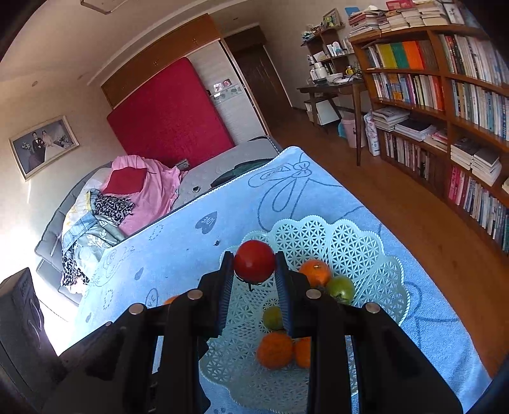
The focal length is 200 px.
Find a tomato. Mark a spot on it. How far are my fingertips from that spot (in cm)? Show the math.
Where the fingertips would meet: at (253, 263), depth ≈ 12.9 cm
Tomato: at (254, 262), depth ≈ 11.5 cm
Forward = object depth - fingertip depth = 11.5 - 12.9 = -1.4 cm
Right of the fingertips ≈ 0.1 cm
Down from the fingertips ≈ -0.5 cm
Straight-line distance = √(forward² + right² + down²) = √((-1.4)² + 0.1² + (-0.5)²) = 1.5 cm
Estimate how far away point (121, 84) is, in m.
2.48
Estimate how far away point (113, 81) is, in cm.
241.2
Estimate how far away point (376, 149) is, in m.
1.52
